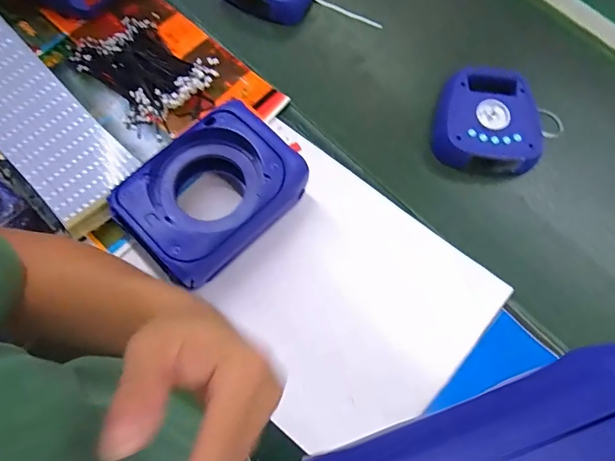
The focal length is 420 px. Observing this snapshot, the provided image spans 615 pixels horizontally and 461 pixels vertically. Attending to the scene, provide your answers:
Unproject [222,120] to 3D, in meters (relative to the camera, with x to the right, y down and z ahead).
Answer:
(-0.111, -0.143, 0.547)

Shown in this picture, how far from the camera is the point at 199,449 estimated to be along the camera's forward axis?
187 millimetres

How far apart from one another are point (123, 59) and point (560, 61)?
82.2 centimetres

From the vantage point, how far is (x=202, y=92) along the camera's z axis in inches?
26.60

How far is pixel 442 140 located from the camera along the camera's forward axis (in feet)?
2.134

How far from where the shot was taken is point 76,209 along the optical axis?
57.3 centimetres

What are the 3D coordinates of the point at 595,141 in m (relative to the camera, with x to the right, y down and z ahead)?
(0.609, -0.188, 0.891)

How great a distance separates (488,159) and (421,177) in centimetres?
11.1

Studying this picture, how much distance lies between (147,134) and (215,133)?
16.9 centimetres

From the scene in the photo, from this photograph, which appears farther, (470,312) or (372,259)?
(372,259)

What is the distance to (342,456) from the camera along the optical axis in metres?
0.236

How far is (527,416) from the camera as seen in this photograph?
22.3 cm

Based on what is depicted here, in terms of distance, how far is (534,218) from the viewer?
0.652m

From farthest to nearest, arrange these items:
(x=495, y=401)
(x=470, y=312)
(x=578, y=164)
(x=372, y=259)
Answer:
1. (x=578, y=164)
2. (x=372, y=259)
3. (x=470, y=312)
4. (x=495, y=401)

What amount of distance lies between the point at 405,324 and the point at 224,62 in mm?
508

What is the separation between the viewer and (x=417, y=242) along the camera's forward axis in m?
0.636

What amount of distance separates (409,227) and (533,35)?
515mm

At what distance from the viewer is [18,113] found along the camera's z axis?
2.052 ft

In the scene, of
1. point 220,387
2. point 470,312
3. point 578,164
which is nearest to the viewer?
point 220,387

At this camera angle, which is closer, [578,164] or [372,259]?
[372,259]

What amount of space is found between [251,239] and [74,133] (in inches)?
12.78

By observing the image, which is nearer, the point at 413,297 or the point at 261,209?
the point at 261,209

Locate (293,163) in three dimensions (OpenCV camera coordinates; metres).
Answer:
(-0.018, -0.089, 0.560)
